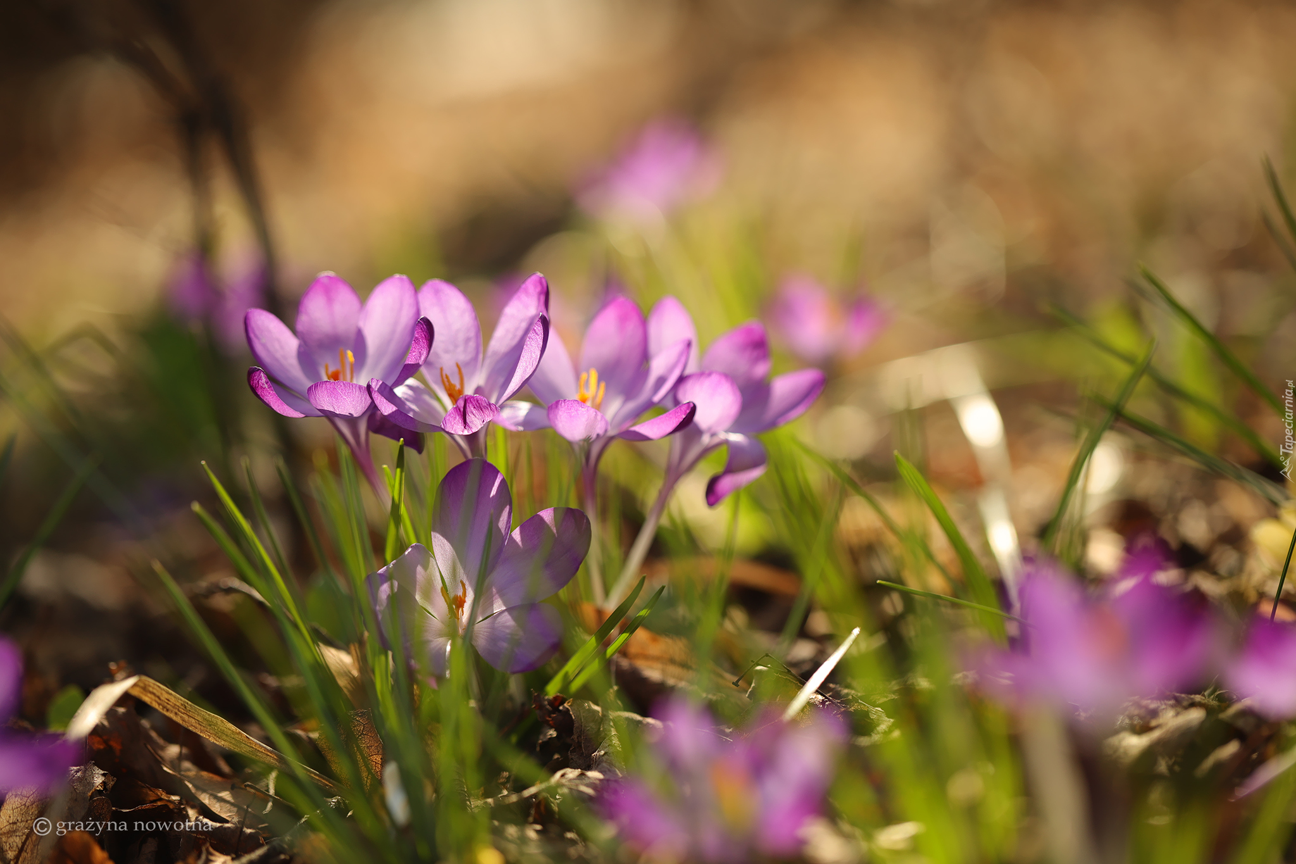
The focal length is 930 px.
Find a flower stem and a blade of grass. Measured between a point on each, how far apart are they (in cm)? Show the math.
Flower stem: pixel (594, 532), depth ≈ 25.2 cm
Blade of grass: pixel (1173, 387), depth ≈ 25.2 cm
Difference in the image plane ≈ 16.2 cm
Depth difference = 25.2 - 25.2 = 0.0 cm
Total distance = √(difference in the image plane² + depth difference²) = √(16.2² + 0.0²) = 16.2 cm
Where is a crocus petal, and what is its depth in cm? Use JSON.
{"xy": [473, 514], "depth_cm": 19.7}
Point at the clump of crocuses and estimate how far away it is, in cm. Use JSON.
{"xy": [1100, 644], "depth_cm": 18.6}
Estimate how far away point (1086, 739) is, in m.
0.195
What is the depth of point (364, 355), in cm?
22.2
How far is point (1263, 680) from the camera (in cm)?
19.1
